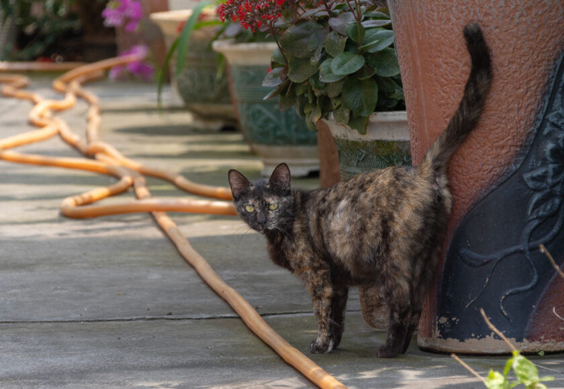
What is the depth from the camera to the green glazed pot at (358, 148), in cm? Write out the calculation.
Opposite edges: (336, 148), (409, 131)
Real span across the view ≈ 29.1 cm
Span in the image = √((409 − 336)² + (148 − 131)²) = 75 px
Focal length ≈ 1490 px
Depth = focal length × real span ÷ span in the image = 1490 × 29.1 ÷ 75 = 578.1 cm
